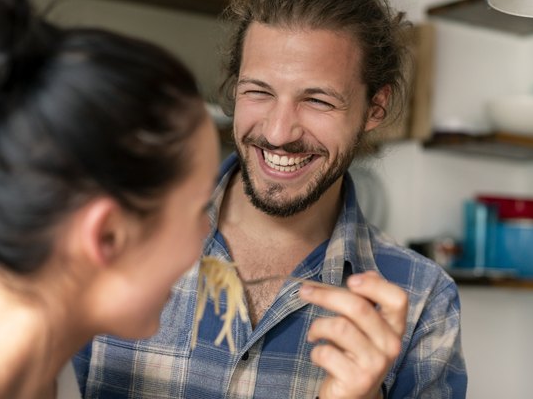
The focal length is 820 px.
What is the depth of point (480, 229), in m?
3.76
